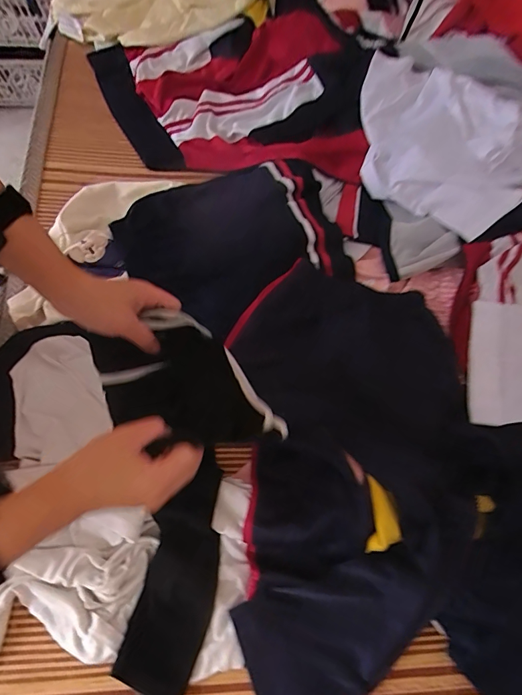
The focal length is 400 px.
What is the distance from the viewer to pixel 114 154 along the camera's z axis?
806 millimetres

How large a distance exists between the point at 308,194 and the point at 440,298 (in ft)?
0.977

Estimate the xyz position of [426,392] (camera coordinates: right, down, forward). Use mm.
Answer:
(231, 64, 540)

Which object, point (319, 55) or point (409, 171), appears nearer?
point (409, 171)

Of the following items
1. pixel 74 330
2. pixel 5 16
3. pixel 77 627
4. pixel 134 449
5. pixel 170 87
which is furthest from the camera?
pixel 5 16

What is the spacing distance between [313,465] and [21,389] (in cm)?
42.8

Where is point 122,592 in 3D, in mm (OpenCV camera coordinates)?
(-166, 298, 474)

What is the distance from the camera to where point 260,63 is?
0.979 meters

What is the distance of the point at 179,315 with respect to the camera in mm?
424

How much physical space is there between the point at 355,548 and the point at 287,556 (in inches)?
3.35

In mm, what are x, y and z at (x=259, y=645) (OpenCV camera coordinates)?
(-1, 358, 458)

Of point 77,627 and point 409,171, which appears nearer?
point 77,627

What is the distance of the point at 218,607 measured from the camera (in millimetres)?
478

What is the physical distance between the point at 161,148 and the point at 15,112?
105.9 centimetres

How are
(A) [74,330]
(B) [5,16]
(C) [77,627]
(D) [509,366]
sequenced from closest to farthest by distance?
1. (C) [77,627]
2. (D) [509,366]
3. (A) [74,330]
4. (B) [5,16]

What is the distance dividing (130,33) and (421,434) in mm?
1065

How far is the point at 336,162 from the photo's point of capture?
0.767 metres

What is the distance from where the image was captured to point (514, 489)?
497 mm

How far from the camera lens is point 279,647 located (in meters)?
0.457

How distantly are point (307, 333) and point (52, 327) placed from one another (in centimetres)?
38.7

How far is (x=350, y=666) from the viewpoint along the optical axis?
0.455 meters

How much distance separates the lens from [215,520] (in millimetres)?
492
